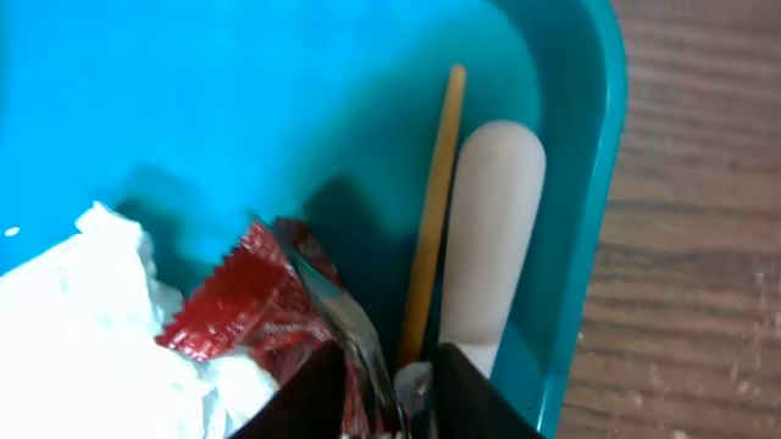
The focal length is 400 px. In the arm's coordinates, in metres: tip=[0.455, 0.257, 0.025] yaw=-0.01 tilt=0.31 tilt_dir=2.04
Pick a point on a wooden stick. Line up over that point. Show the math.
Wooden stick: at (430, 235)
Spot straight below the gripper: (386, 363)
Offset right in the picture ≈ 0.009 m
Offset up in the picture ≈ 0.027 m
Picture right, in the arm's axes = (cos(yaw), sin(yaw)) = (cos(-0.01), sin(-0.01)) = (1.000, -0.010)
Picture up, in the arm's axes = (-sin(yaw), cos(yaw)) = (0.010, 1.000)
Move = offset right × picture right + offset up × picture up = 0.009 × (1.000, -0.010) + 0.027 × (0.010, 1.000) = (0.009, 0.027) m
Target = tip + move = (0.455, 0.257) + (0.009, 0.027) = (0.464, 0.284) m
Length of the move = √(0.009² + 0.027²) = 0.028 m
Lined up to begin with (within 0.02 m)? 0.028 ≥ 0.02, so no
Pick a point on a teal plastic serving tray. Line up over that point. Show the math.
Teal plastic serving tray: at (204, 111)
Spot straight below the gripper: (386, 363)
Offset right in the picture ≈ -0.062 m
Offset up in the picture ≈ 0.062 m
Picture right, in the arm's axes = (cos(yaw), sin(yaw)) = (cos(-0.01), sin(-0.01)) = (1.000, -0.010)
Picture up, in the arm's axes = (-sin(yaw), cos(yaw)) = (0.010, 1.000)
Move = offset right × picture right + offset up × picture up = -0.062 × (1.000, -0.010) + 0.062 × (0.010, 1.000) = (-0.061, 0.063) m
Target = tip + move = (0.455, 0.257) + (-0.061, 0.063) = (0.394, 0.320) m
Length of the move = √((-0.061)² + 0.063²) = 0.088 m
Lined up to begin with (within 0.02 m)? 0.088 ≥ 0.02, so no
